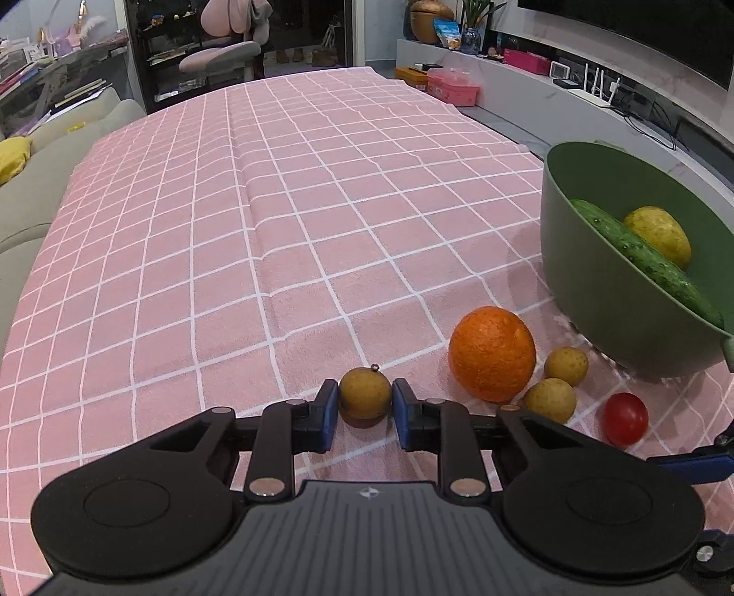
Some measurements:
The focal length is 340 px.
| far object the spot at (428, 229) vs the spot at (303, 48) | The spot at (303, 48). |
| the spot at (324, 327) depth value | 201 mm. |
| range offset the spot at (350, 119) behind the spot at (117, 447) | 281 mm. |
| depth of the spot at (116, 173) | 380 mm. |
